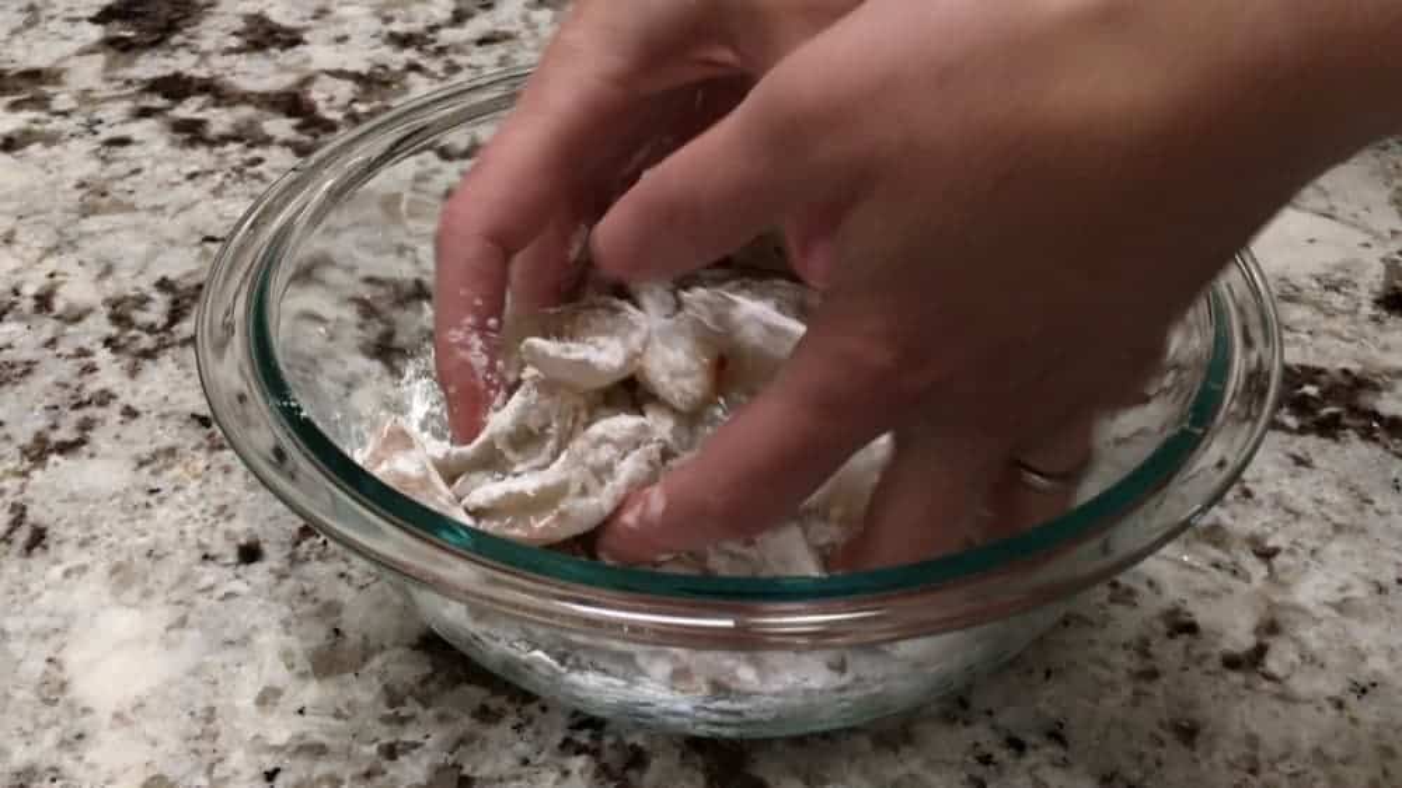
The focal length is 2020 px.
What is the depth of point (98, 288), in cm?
62.4
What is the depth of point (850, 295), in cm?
42.5
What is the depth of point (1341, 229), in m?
0.673
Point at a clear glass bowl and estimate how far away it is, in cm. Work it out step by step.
Location: (617, 626)
Endpoints: (205, 365), (1139, 558)
Size in the image = sqrt((1139 - 205)^2 + (558 - 365)^2) = 954 px
Actual size: about 22.2 cm
Depth = focal length * actual size / size in the image = 2020 * 22.2 / 954 = 47.0 cm
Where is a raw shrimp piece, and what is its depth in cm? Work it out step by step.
Location: (571, 484)
Endpoints: (482, 529), (659, 440)
Size in the image = sqrt((659 - 482)^2 + (529 - 440)^2) = 198 px
Actual size: about 4.9 cm
Depth = focal length * actual size / size in the image = 2020 * 4.9 / 198 = 50.0 cm
